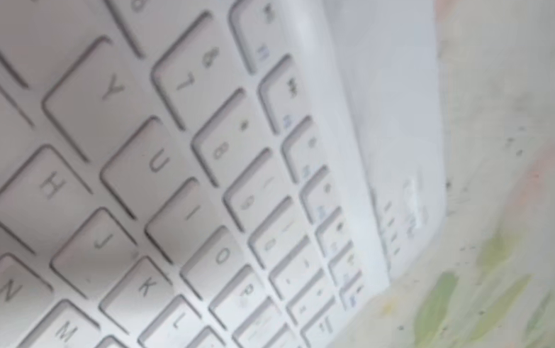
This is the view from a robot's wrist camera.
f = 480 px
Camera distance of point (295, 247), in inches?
~5.5 inches
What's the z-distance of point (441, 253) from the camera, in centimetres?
~22.0 centimetres
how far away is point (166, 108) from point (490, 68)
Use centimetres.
~11.8 centimetres
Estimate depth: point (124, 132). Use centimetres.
~8.4 centimetres
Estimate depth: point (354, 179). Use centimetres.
~14.7 centimetres
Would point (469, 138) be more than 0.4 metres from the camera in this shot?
No
